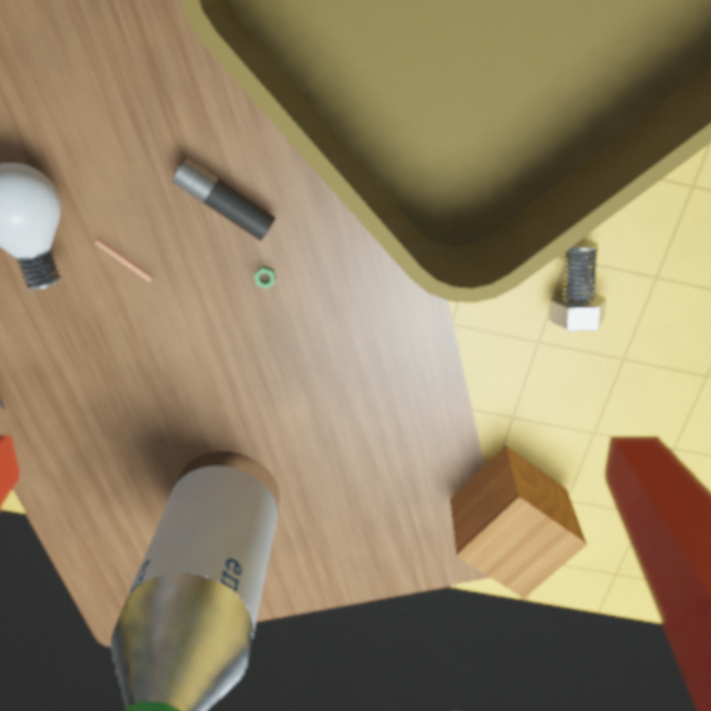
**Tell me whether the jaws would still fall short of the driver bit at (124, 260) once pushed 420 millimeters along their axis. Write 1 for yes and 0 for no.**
0

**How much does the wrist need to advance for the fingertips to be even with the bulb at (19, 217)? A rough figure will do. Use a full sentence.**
The bulb at (19, 217) lies ahead of the gripper tips, along the gripper axis, by 228 millimeters.

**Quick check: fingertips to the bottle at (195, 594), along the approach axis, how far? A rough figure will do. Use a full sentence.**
Measured along the approach axis, the fingertips are short of the bottle at (195, 594) by 149 millimeters.

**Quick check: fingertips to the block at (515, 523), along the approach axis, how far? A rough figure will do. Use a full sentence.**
Along where the gripper points, the separation between its tips and the block at (515, 523) is 210 millimeters.

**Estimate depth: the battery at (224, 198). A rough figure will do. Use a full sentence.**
The camera is separated from the battery at (224, 198) by 354 millimeters.

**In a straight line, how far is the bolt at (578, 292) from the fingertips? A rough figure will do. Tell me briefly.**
The bolt at (578, 292) sits 276 millimeters from the gripper's fingertips.

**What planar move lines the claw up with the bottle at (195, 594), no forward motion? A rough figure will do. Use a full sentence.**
The horizontal and vertical correction to target the bottle at (195, 594) is 70 millimeters left and 177 millimeters down.

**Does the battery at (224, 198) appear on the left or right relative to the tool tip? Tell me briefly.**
The battery at (224, 198) lies to the gripper's left.

